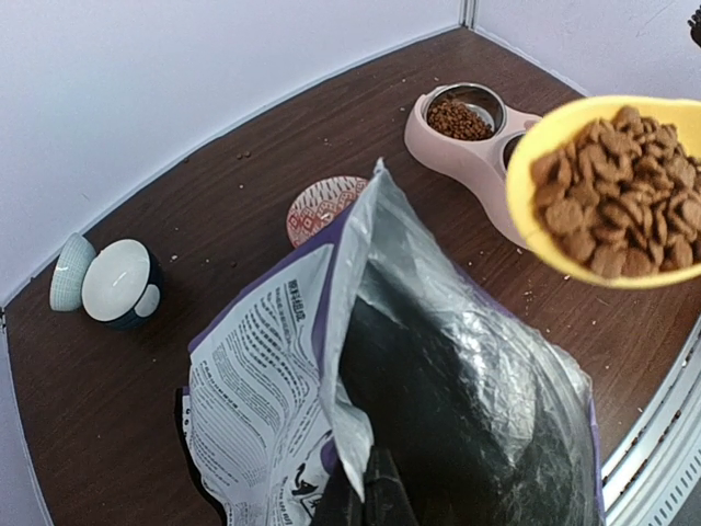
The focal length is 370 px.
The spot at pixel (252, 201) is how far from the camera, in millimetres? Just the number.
487
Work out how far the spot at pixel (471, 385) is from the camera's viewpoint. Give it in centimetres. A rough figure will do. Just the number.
12
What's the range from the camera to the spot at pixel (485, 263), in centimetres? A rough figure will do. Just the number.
42
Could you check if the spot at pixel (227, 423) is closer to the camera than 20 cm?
Yep
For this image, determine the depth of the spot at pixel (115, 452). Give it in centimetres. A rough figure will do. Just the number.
34
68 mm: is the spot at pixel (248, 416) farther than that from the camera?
Yep
